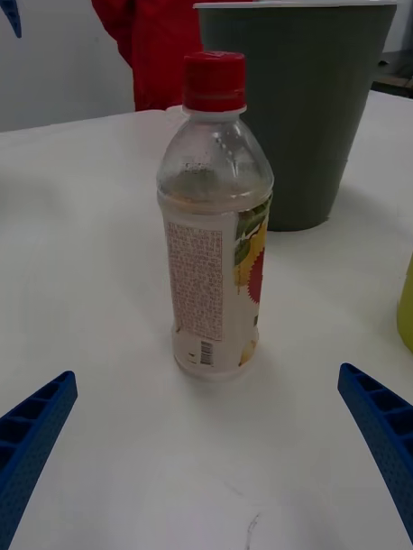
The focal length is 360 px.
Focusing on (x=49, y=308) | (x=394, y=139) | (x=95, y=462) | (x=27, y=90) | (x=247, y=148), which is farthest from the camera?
(x=27, y=90)

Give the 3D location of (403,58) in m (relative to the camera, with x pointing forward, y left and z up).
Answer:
(1.909, -1.067, 1.176)

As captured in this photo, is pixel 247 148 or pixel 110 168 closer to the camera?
pixel 247 148

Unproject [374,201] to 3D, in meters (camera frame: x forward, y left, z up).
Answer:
(0.498, -0.237, 0.104)

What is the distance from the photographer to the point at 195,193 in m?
0.180

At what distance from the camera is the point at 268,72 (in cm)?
32.1

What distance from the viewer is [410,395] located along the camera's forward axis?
0.833 ft

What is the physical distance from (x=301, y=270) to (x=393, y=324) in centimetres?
10.5

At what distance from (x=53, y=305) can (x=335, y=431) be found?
0.844ft

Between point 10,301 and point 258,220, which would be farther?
point 10,301

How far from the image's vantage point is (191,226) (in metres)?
0.190

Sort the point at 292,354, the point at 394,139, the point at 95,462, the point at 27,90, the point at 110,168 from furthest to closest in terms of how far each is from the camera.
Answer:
the point at 27,90 > the point at 394,139 > the point at 110,168 > the point at 292,354 > the point at 95,462

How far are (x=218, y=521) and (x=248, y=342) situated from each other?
110 millimetres

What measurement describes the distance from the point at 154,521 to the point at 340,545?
0.321ft

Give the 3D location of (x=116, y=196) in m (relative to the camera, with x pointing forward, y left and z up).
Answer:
(0.529, 0.134, 0.118)

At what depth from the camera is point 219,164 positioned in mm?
177

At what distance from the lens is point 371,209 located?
18.96 inches

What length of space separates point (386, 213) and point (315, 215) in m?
0.110

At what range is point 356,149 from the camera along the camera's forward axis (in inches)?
26.21

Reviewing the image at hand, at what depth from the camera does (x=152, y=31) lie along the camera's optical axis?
36.16 inches

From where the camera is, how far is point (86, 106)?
62.96 inches

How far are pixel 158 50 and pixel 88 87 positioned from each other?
2.552 feet

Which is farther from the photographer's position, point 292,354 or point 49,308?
point 49,308
